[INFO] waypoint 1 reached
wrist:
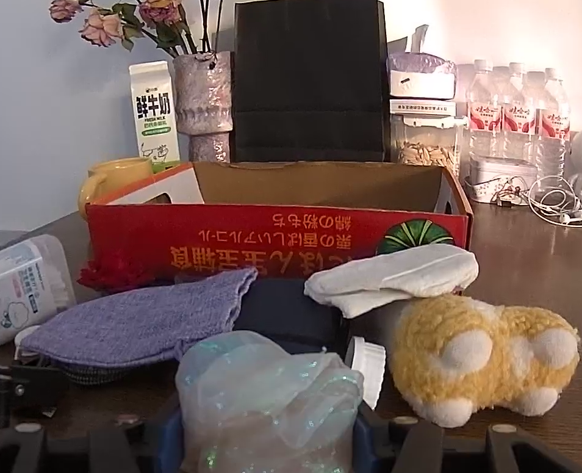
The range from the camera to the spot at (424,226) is 31.4 centimeters.
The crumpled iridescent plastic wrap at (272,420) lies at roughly 10.3 centimeters from the camera.
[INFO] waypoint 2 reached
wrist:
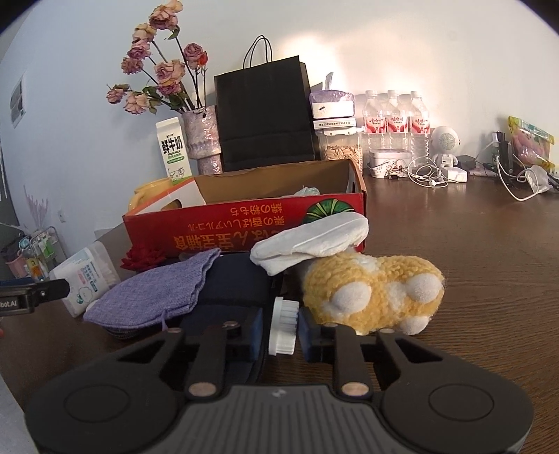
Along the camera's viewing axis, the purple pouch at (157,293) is 22.2 centimeters out.
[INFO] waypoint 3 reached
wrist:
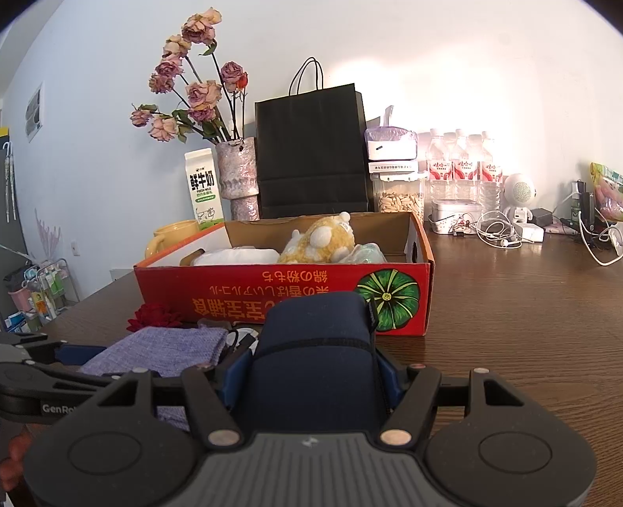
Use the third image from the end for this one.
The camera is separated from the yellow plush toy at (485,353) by 18.2 centimeters.
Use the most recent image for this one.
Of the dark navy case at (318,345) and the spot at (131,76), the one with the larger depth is the spot at (131,76).
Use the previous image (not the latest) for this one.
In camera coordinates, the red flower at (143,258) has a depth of 29.5 centimeters.
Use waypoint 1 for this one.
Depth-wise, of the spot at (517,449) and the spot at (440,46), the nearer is the spot at (517,449).
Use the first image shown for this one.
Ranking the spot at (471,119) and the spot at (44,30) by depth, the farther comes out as the spot at (44,30).
